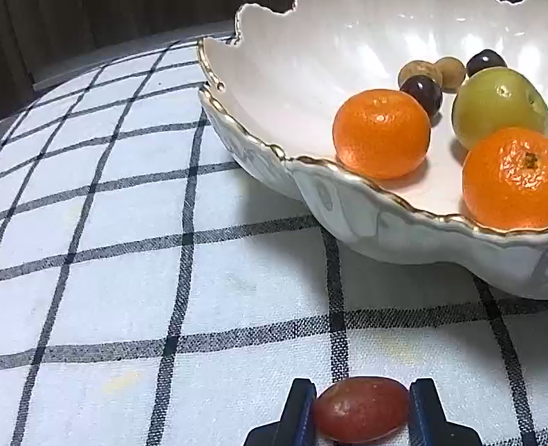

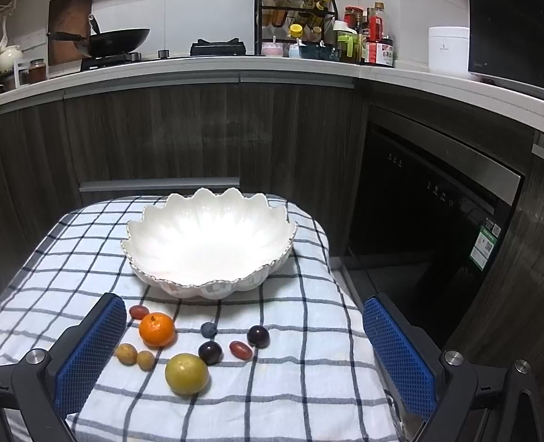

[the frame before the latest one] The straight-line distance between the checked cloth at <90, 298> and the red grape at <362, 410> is 0.124 meters.
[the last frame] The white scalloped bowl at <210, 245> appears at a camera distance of 0.526 meters.
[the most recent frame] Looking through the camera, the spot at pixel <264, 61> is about 0.736 meters away.
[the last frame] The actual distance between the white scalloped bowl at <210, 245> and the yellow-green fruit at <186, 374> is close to 0.293 meters.
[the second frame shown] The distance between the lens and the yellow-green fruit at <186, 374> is 0.257 meters.
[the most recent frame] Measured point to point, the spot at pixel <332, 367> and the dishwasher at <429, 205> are 0.429 meters apart.
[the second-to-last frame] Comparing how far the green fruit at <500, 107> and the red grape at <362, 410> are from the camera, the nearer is the red grape.
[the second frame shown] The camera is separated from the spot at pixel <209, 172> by 0.914 meters.
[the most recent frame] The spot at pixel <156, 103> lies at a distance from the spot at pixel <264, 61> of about 0.347 meters.
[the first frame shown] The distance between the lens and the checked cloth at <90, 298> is 0.170 meters.
